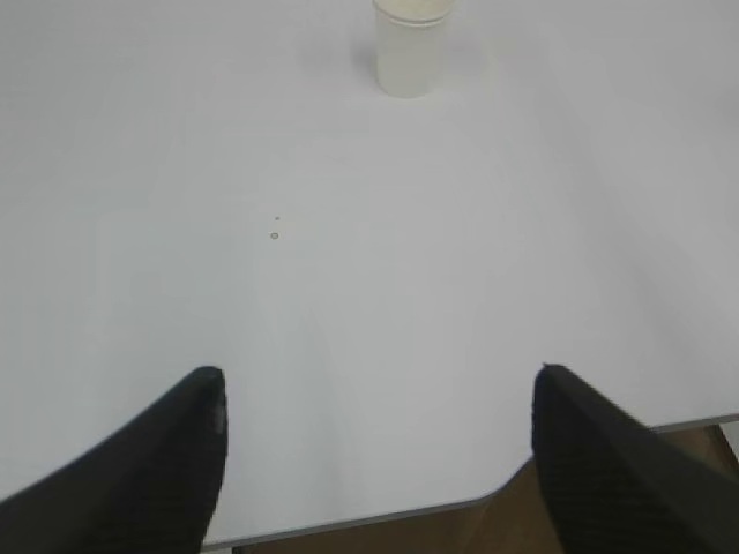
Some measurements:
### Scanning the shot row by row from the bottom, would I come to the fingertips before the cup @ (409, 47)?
Yes.

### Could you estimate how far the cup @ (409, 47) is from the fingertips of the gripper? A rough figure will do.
It's 43 centimeters.

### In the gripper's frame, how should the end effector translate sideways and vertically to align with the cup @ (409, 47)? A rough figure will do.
Move the gripper 3 centimeters to the right and 7 centimeters up.

